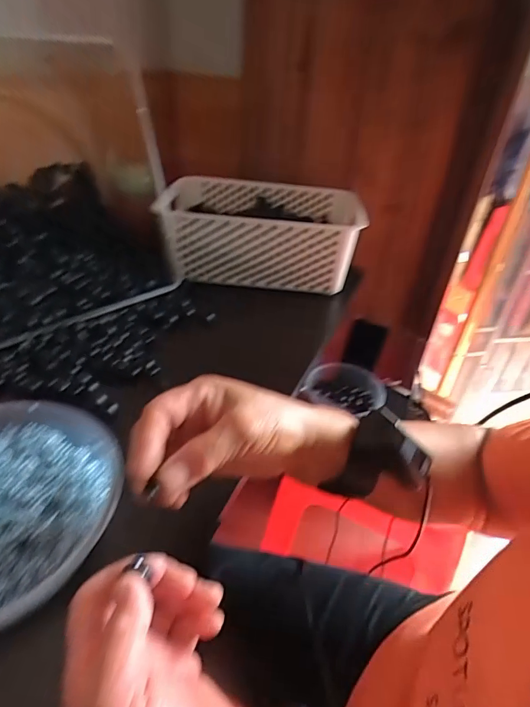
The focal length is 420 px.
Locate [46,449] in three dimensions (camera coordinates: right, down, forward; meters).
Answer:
(-0.185, 0.081, 0.354)

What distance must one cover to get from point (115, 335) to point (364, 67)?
632 millimetres

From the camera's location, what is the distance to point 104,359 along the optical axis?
1.577 ft

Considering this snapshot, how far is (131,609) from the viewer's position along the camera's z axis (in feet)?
0.66

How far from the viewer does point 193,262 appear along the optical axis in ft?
2.06

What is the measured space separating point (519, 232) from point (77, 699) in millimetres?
829

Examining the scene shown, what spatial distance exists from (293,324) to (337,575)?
0.36 meters

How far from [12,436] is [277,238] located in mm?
409

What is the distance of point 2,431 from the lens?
14.04 inches

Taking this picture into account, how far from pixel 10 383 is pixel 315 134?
0.95 m

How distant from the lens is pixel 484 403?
948mm

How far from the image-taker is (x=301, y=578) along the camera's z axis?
48.5 cm

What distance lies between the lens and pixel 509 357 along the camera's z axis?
0.90 meters

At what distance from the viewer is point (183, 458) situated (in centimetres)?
25.0

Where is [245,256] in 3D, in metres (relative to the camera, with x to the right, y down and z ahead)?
(-0.028, -0.144, 0.622)

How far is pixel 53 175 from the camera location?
1.932 ft

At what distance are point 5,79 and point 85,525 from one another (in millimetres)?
522

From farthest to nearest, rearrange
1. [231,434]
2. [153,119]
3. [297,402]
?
1. [153,119]
2. [297,402]
3. [231,434]

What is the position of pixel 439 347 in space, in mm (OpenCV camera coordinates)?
(347, -11, 834)

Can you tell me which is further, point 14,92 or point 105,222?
point 105,222

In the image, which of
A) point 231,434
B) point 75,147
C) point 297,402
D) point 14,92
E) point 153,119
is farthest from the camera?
point 153,119

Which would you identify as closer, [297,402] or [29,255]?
[297,402]

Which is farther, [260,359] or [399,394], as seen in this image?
[399,394]
